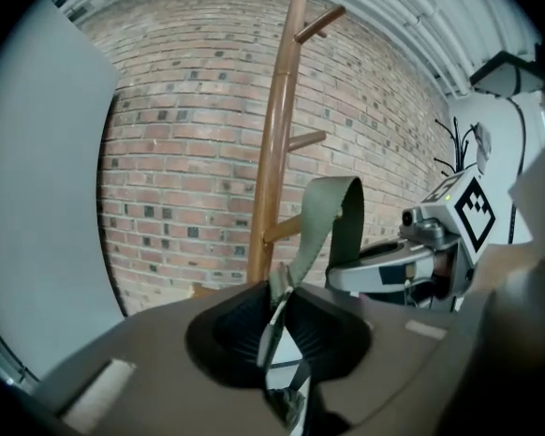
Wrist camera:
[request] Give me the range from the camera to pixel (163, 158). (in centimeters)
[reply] 40
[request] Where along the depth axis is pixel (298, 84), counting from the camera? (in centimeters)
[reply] 42
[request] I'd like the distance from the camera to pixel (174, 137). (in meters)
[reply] 0.39
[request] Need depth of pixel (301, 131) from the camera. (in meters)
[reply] 0.47
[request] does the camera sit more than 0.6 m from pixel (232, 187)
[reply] nope
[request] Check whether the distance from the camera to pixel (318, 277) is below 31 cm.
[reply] nope
